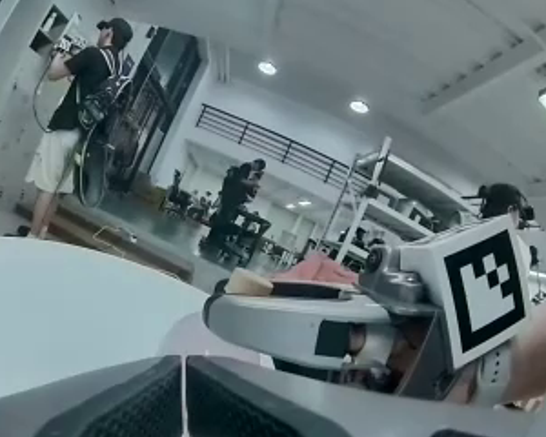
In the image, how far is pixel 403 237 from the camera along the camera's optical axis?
312.8cm

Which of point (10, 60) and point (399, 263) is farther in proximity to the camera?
point (10, 60)

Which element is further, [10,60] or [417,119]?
[417,119]

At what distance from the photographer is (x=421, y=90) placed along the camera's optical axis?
300.7 cm

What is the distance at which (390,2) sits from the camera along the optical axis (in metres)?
2.05

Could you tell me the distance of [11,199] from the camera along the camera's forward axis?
1.75 meters

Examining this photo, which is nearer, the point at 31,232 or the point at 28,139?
the point at 31,232

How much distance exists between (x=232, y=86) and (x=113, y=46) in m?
4.08

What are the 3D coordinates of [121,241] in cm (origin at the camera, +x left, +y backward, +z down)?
(143.9, -235.1, 22.2)

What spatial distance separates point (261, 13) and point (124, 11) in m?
1.73

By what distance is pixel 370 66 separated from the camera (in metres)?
2.99

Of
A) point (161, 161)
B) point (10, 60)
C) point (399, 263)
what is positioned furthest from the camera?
point (161, 161)

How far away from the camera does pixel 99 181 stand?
158.5 centimetres

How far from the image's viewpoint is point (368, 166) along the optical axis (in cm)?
280.2

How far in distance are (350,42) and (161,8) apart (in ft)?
7.30

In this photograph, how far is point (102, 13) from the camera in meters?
2.46

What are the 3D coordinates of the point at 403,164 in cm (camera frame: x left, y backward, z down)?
(-117.4, -250.2, -47.0)

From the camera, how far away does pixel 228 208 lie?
376.7cm

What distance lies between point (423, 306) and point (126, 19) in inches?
159.41

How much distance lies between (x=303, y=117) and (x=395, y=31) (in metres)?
3.10

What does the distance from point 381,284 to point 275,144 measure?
532.5cm

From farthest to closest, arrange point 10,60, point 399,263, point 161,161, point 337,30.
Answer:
point 161,161, point 337,30, point 10,60, point 399,263

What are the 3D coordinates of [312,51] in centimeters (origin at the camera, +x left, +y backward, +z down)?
(-53.2, -300.0, -188.3)
